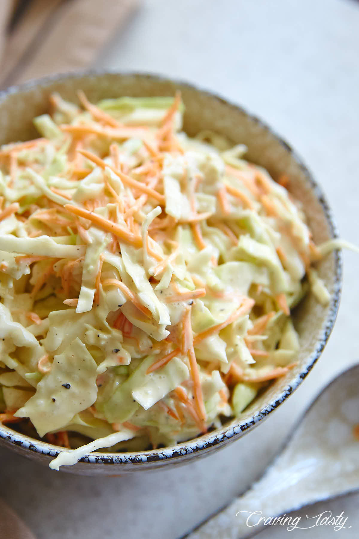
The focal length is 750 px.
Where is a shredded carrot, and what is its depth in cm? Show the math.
Position in the image: (194, 366)
Edges: (189, 307), (204, 424)
Apparent size = sqrt((204 - 189)^2 + (424 - 307)^2) = 118 px
True size ≈ 4.8 cm
Distance = focal length * true size / apparent size = 750 * 4.8 / 118 = 30.5 cm
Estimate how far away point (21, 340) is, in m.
0.304
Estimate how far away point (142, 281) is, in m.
0.300
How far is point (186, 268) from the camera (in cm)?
31.8
